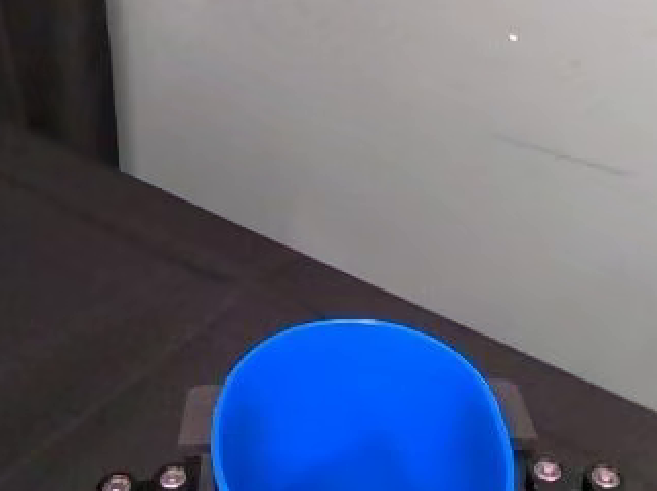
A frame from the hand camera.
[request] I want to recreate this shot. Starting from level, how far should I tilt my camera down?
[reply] 35 deg
